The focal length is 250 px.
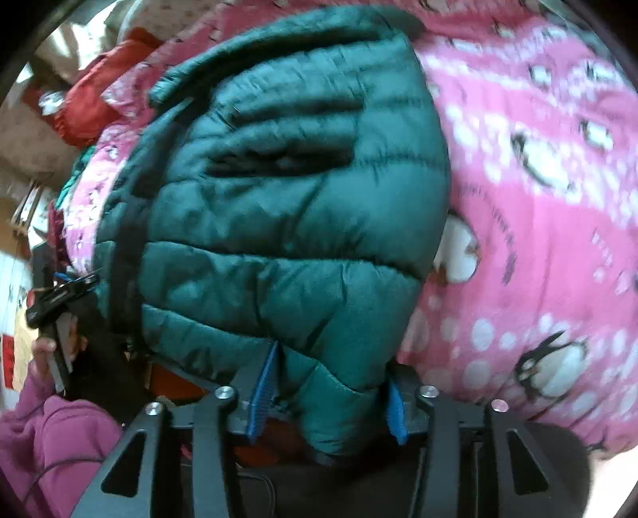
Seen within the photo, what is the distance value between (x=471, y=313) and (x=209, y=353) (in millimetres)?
138

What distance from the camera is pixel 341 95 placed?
0.12 metres

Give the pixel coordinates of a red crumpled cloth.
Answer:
(92, 104)

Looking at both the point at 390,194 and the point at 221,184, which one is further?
the point at 221,184

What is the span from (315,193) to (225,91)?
211 millimetres

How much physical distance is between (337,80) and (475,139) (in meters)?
0.10

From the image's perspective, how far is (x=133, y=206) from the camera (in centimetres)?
16.7

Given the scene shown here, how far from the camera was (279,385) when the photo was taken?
107mm

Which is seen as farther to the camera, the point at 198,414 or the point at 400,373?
the point at 400,373

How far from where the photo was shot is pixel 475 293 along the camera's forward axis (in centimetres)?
10.5

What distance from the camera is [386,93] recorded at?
110mm

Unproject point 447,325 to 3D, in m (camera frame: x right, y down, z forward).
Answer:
(0.063, 0.022, 0.111)

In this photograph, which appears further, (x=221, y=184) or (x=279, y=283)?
(x=221, y=184)

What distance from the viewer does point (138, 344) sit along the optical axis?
0.507ft

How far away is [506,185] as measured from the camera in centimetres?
10.5

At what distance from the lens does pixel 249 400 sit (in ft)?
0.24

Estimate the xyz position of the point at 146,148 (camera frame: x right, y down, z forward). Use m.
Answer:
(-0.196, -0.149, 0.194)
